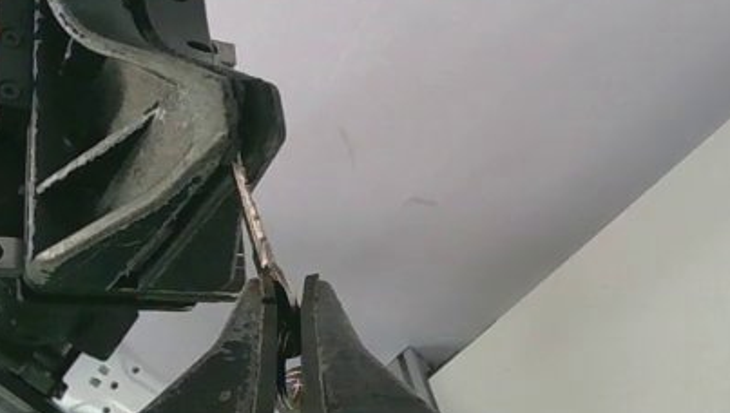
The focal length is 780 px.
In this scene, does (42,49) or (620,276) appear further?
(620,276)

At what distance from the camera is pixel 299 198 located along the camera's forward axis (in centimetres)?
77.6

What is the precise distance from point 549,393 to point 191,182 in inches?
21.84

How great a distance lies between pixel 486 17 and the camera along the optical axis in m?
0.729

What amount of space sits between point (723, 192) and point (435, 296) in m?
0.294

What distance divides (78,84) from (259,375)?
0.460 ft

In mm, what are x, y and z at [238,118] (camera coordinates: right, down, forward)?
(-24, -16, 142)

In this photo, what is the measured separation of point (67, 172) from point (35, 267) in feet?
0.079

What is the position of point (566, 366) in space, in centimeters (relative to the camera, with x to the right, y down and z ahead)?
(16.4, 13.2, 65.9)

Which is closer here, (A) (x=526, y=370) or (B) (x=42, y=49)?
(B) (x=42, y=49)

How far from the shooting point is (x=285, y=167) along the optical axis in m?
0.763

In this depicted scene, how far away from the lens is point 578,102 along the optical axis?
769 millimetres

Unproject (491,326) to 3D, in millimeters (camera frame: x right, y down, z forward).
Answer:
(121, 117, 773)

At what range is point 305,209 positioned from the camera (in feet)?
2.560

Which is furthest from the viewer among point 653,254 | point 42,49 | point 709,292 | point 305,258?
point 305,258

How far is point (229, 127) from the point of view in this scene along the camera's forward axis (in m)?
0.140

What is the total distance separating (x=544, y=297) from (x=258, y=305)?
2.136 ft

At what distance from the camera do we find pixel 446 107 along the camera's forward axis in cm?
75.7

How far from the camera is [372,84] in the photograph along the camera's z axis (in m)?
0.741

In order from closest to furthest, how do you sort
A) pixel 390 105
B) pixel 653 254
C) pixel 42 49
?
pixel 42 49, pixel 653 254, pixel 390 105

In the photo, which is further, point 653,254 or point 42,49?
point 653,254

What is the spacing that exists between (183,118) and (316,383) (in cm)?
7.8

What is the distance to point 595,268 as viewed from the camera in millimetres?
720
